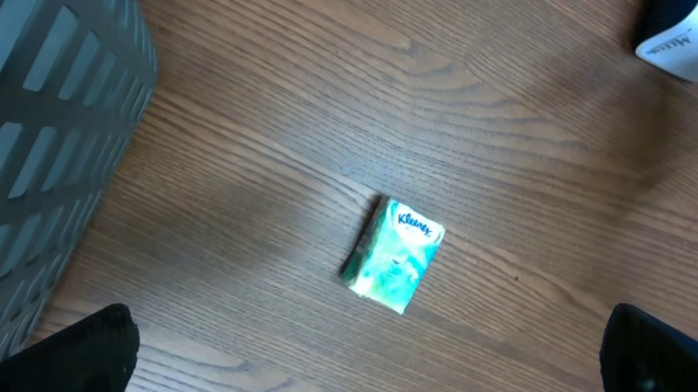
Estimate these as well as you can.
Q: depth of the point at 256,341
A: 32.1 cm
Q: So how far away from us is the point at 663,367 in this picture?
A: 7.5 cm
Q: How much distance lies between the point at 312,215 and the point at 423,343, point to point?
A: 14.4 cm
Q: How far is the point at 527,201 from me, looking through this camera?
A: 35.9 cm
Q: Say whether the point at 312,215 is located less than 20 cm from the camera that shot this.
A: no
